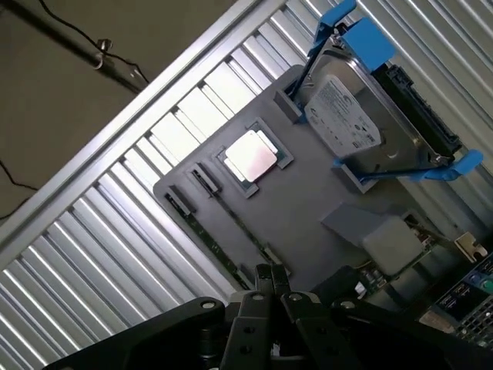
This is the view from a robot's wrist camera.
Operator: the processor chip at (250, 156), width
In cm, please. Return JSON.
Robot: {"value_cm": 5.0}
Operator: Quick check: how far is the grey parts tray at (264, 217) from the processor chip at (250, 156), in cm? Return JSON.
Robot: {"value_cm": 6.7}
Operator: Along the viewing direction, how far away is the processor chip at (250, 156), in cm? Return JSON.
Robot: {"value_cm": 30.5}
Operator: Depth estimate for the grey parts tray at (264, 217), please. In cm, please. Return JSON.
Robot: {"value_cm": 32.0}
